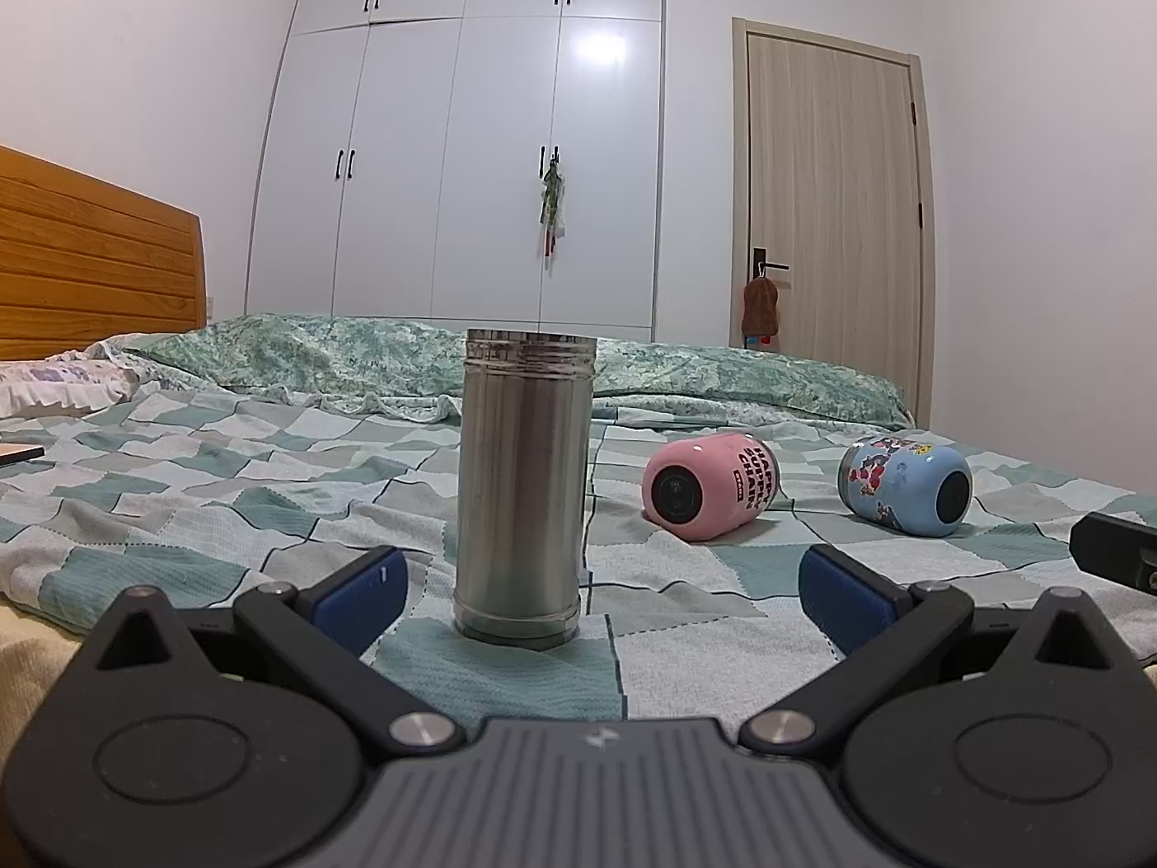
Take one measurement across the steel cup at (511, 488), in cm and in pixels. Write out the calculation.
Real size: about 5.7 cm
Edges: (458, 486), (584, 493)
Size in pixels = sqrt((584 - 458)^2 + (493 - 486)^2) = 126 px
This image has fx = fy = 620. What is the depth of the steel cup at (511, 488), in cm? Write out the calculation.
Depth = focal length * real size / size in pixels = 620 * 5.7 / 126 = 28.0 cm
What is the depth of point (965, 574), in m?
0.355
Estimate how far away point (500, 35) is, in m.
2.248
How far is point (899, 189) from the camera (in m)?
2.346
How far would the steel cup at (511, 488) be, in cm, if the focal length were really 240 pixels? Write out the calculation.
Depth = focal length * real size / size in pixels = 240 * 5.7 / 126 = 10.9 cm
